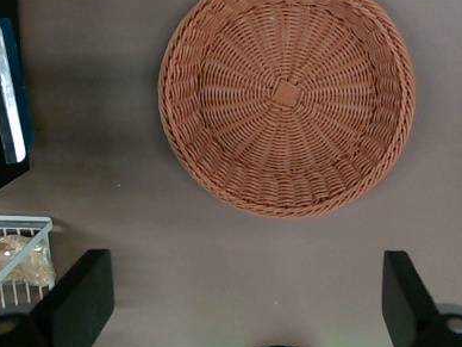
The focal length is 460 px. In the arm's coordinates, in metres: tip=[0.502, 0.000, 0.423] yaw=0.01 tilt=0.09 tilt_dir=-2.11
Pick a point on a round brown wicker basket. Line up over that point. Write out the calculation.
Round brown wicker basket: at (286, 91)
Spot straight below the gripper: (289, 70)
Offset right in the picture ≈ -0.004 m
Offset up in the picture ≈ -0.025 m
Picture right, in the arm's axes = (cos(yaw), sin(yaw)) = (cos(0.01), sin(0.01)) = (1.000, 0.010)
Picture up, in the arm's axes = (-sin(yaw), cos(yaw)) = (-0.010, 1.000)
Move = offset right × picture right + offset up × picture up = -0.004 × (1.000, 0.010) + (-0.025) × (-0.010, 1.000) = (-0.004, -0.025) m
Target = tip + move = (0.502, 0.000) + (-0.004, -0.025) = (0.498, -0.025) m
Distance to move = √((-0.004)² + (-0.025)²) = 0.025 m
Lined up to begin with (within 0.02 m)? 0.025 ≥ 0.02, so no
